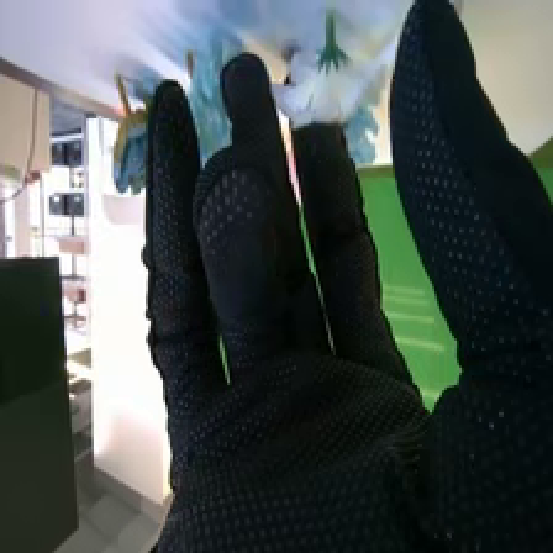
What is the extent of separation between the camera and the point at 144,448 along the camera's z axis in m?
3.156

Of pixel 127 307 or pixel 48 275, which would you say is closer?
pixel 48 275

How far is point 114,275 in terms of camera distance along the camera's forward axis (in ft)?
10.468

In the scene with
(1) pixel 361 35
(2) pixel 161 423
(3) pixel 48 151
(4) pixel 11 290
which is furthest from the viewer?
(2) pixel 161 423

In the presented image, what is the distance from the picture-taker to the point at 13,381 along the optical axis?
0.536 m

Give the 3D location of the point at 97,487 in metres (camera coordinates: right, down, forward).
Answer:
(-2.274, 1.504, 3.458)

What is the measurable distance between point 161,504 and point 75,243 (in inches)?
103.25

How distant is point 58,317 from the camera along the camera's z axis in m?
0.608

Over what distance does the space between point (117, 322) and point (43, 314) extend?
298.6cm

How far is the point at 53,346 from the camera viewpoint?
59.7 cm

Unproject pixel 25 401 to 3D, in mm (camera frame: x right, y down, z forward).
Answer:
(-506, 143, 552)

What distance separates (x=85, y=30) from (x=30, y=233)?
595.9 cm

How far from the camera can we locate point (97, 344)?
334.1 cm

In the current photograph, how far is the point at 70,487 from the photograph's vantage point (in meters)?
0.622

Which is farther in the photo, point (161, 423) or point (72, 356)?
point (72, 356)

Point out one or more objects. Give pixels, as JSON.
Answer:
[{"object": "white flower", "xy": [324, 92]}]

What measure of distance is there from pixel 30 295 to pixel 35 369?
86mm

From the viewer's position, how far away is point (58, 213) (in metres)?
4.390
